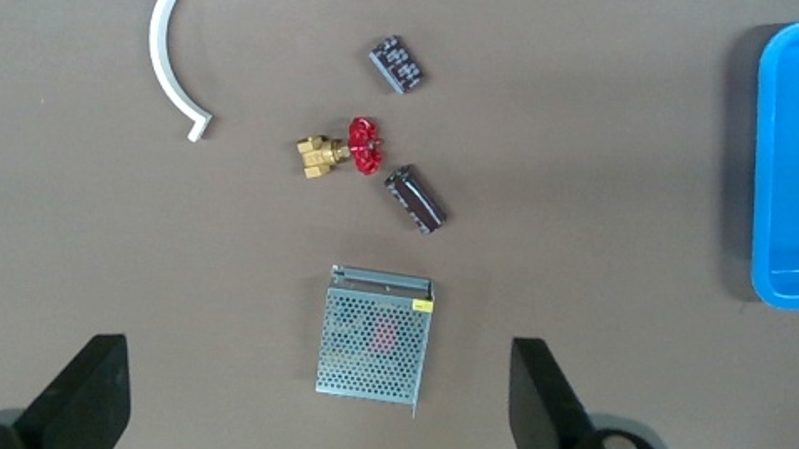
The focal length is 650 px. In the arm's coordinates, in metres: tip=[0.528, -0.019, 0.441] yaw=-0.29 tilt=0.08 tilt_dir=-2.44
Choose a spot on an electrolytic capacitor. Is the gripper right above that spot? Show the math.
Electrolytic capacitor: pixel (415, 199)
Spot straight below the gripper: (368, 126)
Offset right in the image ≈ 0.041 m
Offset up in the image ≈ -0.069 m
Image right, in the arm's axes = (cos(yaw), sin(yaw)) = (cos(-0.29), sin(-0.29)) = (0.958, -0.286)
Image up, in the arm's axes = (-sin(yaw), cos(yaw)) = (0.286, 0.958)
Move = offset right * image right + offset up * image up = 0.041 * (0.958, -0.286) + (-0.069) * (0.286, 0.958) = (0.020, -0.078) m
Target = tip + move = (0.528, -0.019) + (0.020, -0.078) = (0.548, -0.097) m
Distance to move = sqrt(0.020^2 + (-0.078)^2) = 0.081 m
Lined up (within 0.02 m)? 0.081 >= 0.02, so no
